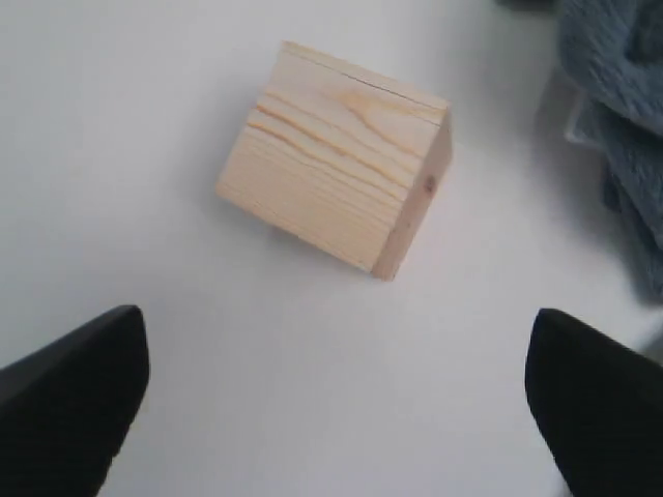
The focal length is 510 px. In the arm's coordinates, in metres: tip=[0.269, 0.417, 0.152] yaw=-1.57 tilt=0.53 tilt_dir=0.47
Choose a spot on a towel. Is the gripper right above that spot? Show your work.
Towel: at (623, 113)
Where the gripper would land: (403, 323)
Error right in the image: about 0.088 m
Error up in the image: about 0.087 m
Image right, in the arm's axes = (cos(yaw), sin(yaw)) = (cos(-1.57), sin(-1.57)) = (0.001, -1.000)
Image up, in the arm's axes = (-sin(yaw), cos(yaw)) = (1.000, 0.001)
Move = error right * image right + error up * image up = 0.088 * (0.001, -1.000) + 0.087 * (1.000, 0.001) = (0.087, -0.088) m
Target = tip + move = (0.269, 0.417) + (0.087, -0.088) = (0.356, 0.329) m
Length of the move = sqrt(0.087^2 + (-0.088)^2) = 0.124 m
Lined up (within 0.02 m)? 0.124 >= 0.02, so no
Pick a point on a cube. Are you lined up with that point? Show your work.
Cube: at (338, 156)
Where the gripper would land: (403, 323)
Error right in the image: about -0.020 m
Error up in the image: about 0.072 m
Image right, in the arm's axes = (cos(yaw), sin(yaw)) = (cos(-1.57), sin(-1.57)) = (0.001, -1.000)
Image up, in the arm's axes = (-sin(yaw), cos(yaw)) = (1.000, 0.001)
Move = error right * image right + error up * image up = -0.020 * (0.001, -1.000) + 0.072 * (1.000, 0.001) = (0.072, 0.020) m
Target = tip + move = (0.269, 0.417) + (0.072, 0.020) = (0.341, 0.437) m
Length of the move = sqrt(0.072^2 + 0.020^2) = 0.075 m
Lined up (within 0.02 m)? 0.075 >= 0.02, so no
